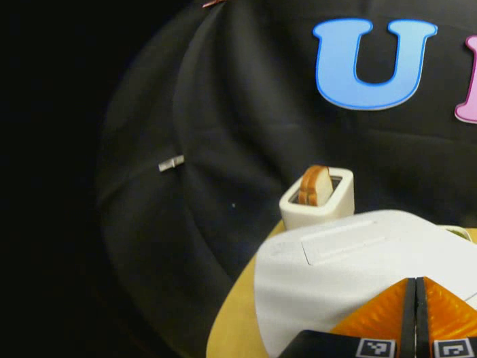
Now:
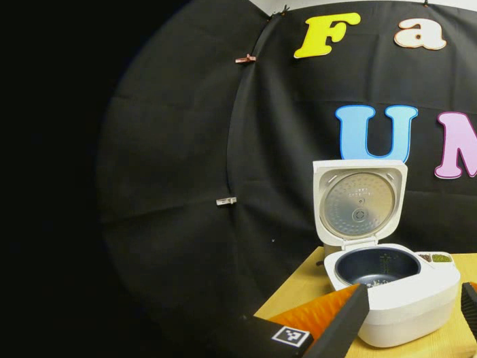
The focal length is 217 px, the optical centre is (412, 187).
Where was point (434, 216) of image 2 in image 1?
[449, 173]
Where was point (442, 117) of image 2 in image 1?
[472, 40]
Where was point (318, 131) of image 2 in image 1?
[288, 58]
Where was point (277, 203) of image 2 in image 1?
[233, 159]
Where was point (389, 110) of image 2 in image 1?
[394, 25]
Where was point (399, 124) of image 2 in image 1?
[407, 43]
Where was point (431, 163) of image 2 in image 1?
[451, 98]
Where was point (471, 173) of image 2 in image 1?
out of view
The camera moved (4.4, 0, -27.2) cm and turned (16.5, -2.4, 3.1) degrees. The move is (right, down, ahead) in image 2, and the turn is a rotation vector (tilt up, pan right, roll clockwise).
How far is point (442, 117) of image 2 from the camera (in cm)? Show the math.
In image 1: (472, 40)
Lens distortion: too large to triangulate
Depth ≈ 81.3 cm
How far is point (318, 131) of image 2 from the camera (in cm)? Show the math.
In image 1: (288, 58)
Lens distortion: too large to triangulate
Depth ≈ 77.0 cm
